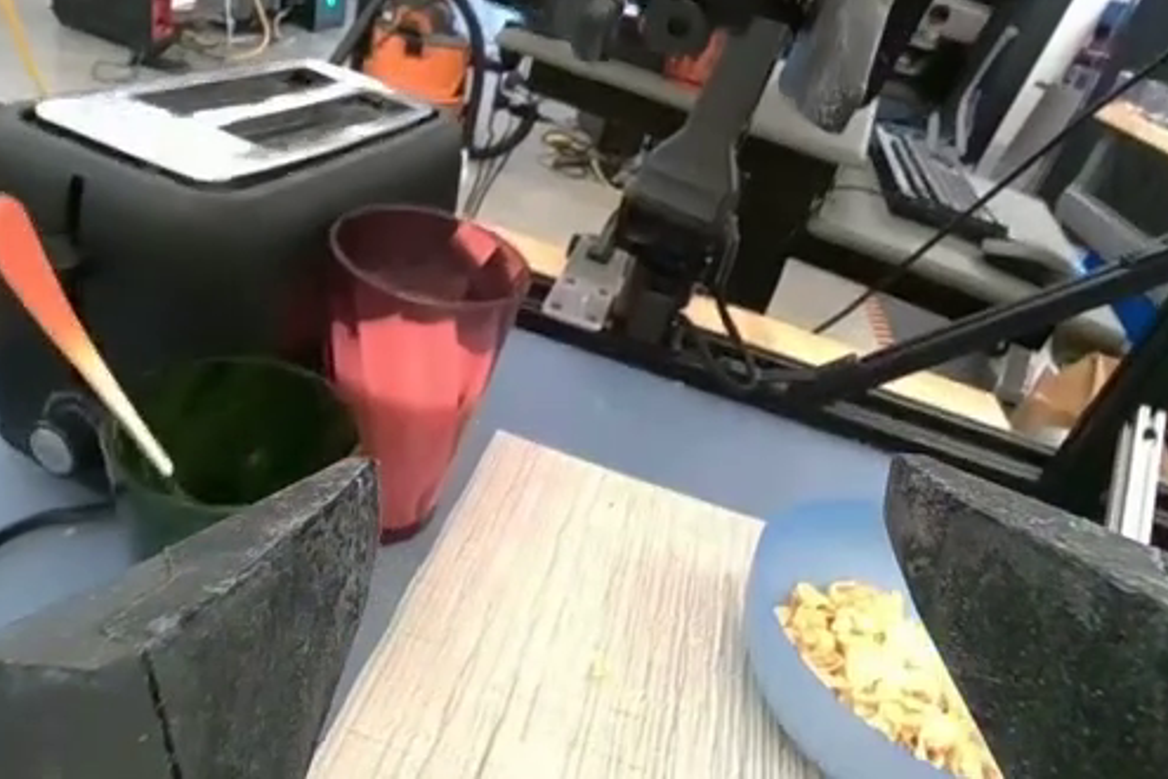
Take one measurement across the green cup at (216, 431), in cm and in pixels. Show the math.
True size ≈ 8.7 cm
Opposite edges: (114, 483), (321, 380)
Apparent size = sqrt((321 - 114)^2 + (483 - 380)^2) = 231 px
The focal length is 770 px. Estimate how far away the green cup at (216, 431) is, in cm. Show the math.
Depth = focal length * true size / apparent size = 770 * 8.7 / 231 = 29.0 cm
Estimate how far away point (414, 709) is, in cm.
32.2
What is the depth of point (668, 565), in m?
0.43
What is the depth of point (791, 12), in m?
0.22
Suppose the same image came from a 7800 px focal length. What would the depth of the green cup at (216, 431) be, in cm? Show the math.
Depth = focal length * true size / apparent size = 7800 * 8.7 / 231 = 293.8 cm
